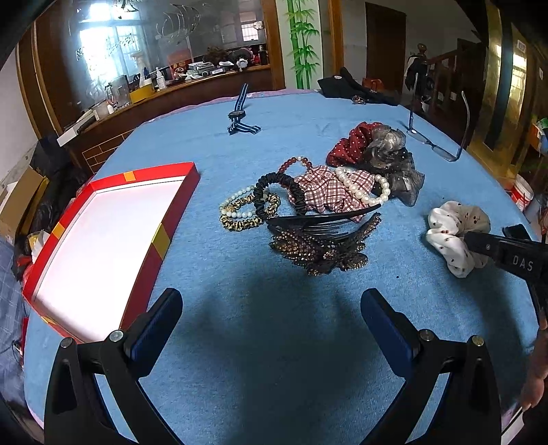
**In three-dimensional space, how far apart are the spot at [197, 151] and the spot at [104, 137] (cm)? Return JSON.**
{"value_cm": 82.8}

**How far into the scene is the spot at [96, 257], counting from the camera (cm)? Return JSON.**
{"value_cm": 20.3}

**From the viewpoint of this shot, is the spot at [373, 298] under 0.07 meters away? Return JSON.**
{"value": false}

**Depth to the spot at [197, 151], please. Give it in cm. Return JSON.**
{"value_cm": 35.3}

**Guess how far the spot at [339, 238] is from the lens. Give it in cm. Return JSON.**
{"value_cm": 15.5}

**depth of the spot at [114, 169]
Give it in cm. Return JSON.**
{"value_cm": 37.7}

